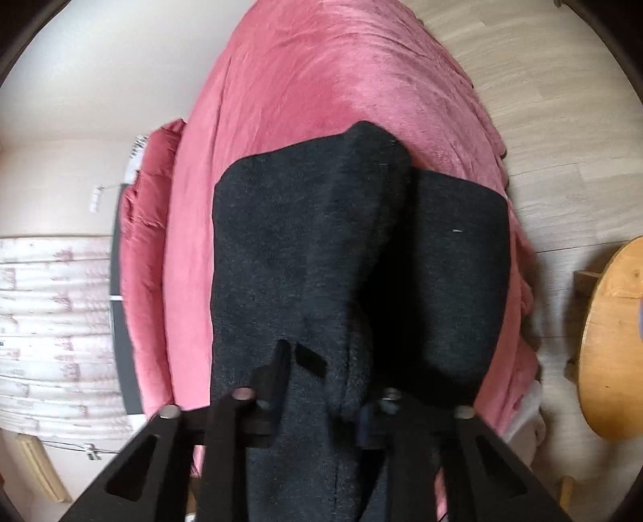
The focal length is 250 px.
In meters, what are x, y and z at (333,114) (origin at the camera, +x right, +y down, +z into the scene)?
(0.011, -0.099, 0.125)

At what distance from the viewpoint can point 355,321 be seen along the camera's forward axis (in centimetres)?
8.7

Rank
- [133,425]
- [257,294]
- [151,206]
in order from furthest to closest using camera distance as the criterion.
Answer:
[133,425] > [151,206] > [257,294]

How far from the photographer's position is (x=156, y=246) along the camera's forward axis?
0.822 meters

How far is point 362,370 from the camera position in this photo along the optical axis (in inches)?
3.23

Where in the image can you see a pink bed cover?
(329,71)

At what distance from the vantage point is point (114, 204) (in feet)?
4.827

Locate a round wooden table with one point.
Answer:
(611, 345)

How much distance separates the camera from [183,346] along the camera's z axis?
43.8 centimetres

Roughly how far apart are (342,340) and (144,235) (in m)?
1.004

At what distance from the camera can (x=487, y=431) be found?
0.053 metres

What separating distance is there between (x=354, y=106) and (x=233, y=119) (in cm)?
20.7

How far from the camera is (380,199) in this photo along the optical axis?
0.290ft

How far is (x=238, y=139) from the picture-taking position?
224mm

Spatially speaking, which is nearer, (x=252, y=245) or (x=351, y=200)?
(x=351, y=200)

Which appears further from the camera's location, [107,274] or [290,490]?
[107,274]

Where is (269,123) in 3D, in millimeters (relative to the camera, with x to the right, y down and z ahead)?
(-38, -133, 179)

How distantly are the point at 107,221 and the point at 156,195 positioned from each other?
3.971 ft

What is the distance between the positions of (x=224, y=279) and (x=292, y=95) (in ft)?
0.501
